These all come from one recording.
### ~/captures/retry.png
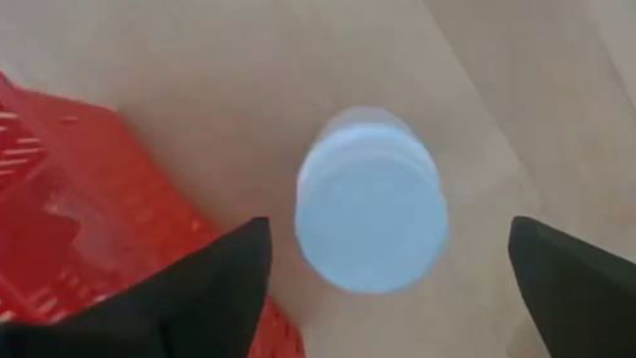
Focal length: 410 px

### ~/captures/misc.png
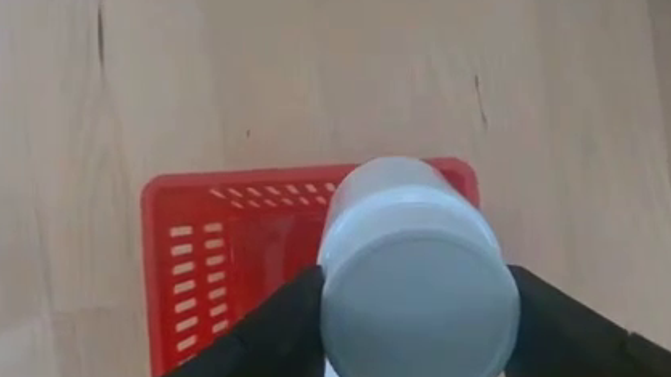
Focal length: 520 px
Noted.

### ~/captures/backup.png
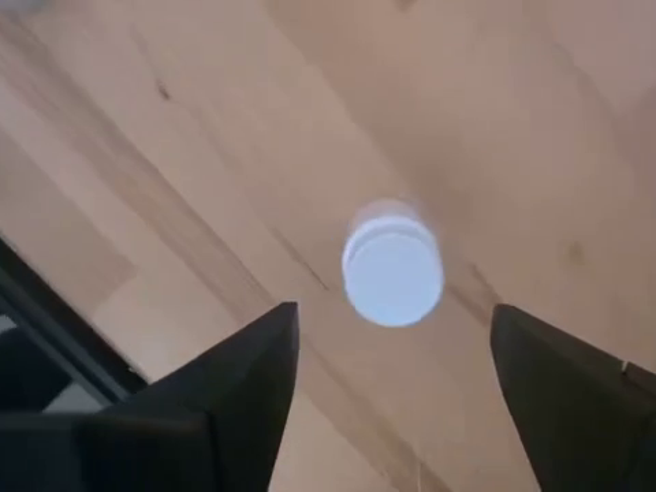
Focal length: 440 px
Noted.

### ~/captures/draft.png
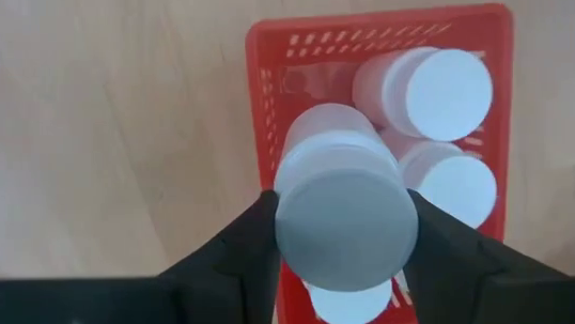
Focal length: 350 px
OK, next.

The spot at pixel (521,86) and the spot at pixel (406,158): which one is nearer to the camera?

The spot at pixel (406,158).

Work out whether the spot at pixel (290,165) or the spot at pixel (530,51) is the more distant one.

The spot at pixel (530,51).

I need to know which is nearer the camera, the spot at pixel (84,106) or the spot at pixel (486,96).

The spot at pixel (486,96).

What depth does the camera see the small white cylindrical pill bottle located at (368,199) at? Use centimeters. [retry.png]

9.7 cm.

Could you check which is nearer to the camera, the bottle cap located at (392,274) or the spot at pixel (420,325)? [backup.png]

The bottle cap located at (392,274).

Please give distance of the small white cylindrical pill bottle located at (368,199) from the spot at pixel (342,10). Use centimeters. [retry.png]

9.3 cm.

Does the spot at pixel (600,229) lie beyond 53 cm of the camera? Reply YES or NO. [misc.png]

NO.

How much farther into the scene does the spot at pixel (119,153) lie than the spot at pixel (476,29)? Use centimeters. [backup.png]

4.1 cm.

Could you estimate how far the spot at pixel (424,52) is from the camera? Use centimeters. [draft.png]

14.0 cm.

